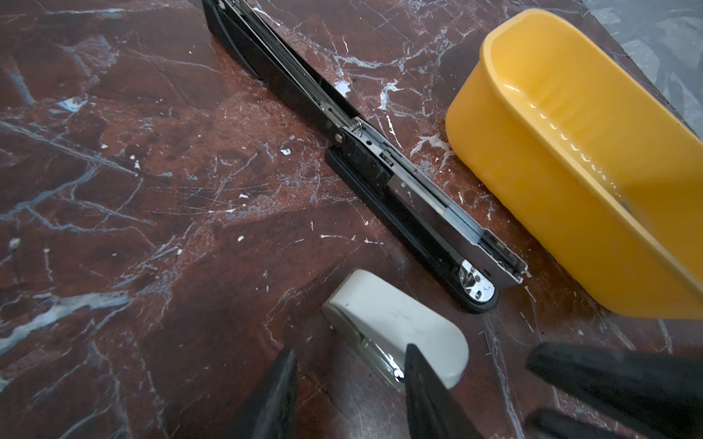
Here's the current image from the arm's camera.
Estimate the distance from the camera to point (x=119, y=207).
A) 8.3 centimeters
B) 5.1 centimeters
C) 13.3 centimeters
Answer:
C
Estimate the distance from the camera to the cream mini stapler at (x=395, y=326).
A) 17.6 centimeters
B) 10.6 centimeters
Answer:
B
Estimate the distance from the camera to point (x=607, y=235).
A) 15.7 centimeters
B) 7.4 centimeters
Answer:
A
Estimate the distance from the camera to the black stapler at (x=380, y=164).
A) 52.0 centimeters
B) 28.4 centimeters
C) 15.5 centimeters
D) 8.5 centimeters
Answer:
C
